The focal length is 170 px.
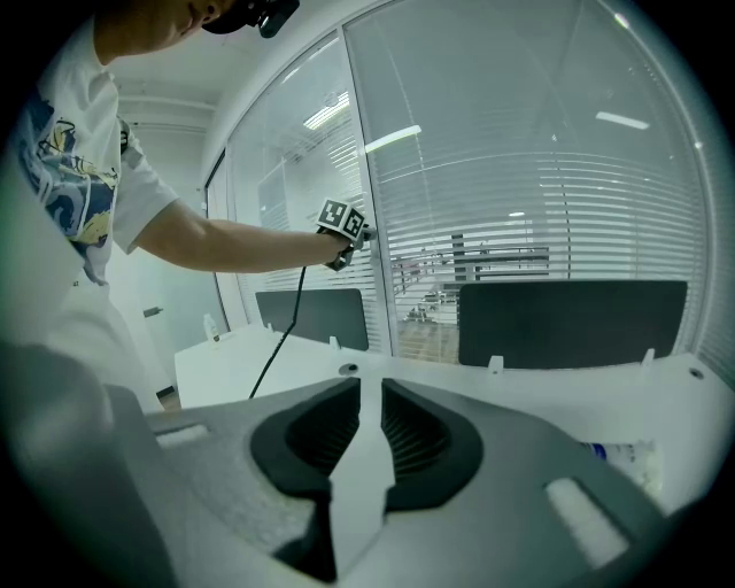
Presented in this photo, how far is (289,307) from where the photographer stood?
0.81 metres

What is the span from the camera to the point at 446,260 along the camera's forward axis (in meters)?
0.45

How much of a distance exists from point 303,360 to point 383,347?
12.60 inches

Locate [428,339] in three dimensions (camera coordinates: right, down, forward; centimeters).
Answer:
(18.9, 15.1, 51.9)

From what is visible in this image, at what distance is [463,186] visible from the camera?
15.16 inches

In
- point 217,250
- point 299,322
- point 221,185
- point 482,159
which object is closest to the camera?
point 217,250

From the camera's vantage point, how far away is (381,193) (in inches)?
19.83

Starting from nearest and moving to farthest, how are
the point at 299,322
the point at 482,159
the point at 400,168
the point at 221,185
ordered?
the point at 482,159 < the point at 400,168 < the point at 299,322 < the point at 221,185

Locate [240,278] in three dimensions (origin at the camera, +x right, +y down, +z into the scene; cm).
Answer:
(-97.4, -9.8, 113.9)

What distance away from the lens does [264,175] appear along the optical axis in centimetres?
77.5

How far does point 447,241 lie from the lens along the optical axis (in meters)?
0.44

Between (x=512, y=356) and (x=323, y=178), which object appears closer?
(x=512, y=356)

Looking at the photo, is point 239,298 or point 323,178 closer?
point 323,178

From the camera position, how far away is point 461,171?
377 millimetres

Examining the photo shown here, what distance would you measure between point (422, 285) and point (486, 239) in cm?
21.8

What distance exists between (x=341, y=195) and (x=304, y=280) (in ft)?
1.29

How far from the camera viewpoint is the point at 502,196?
34.1cm

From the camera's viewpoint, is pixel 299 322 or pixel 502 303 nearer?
pixel 502 303

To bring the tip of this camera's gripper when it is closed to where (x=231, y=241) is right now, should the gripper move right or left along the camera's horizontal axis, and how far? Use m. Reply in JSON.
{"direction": "left", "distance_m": 0.202}

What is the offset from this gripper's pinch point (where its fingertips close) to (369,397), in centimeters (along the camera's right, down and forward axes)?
(0.8, 23.1, 31.3)

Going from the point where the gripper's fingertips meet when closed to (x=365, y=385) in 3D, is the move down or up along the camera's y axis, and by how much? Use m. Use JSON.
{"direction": "down", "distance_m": 0.221}

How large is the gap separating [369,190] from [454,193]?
260 millimetres

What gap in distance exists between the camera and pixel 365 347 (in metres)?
0.63

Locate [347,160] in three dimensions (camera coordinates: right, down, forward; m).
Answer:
(-0.076, -0.465, 0.526)

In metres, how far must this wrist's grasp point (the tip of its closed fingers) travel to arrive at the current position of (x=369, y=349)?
0.56

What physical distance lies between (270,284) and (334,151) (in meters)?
0.75

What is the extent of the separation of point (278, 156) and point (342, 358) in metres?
1.01
